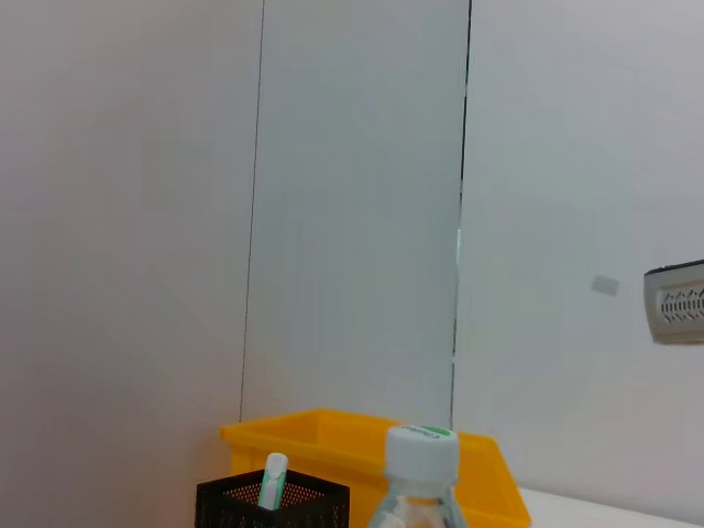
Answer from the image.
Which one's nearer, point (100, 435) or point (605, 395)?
Point (100, 435).
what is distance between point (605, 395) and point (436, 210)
12.4 inches.
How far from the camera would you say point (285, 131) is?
25.8 inches.
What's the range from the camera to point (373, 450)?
24.5 inches.
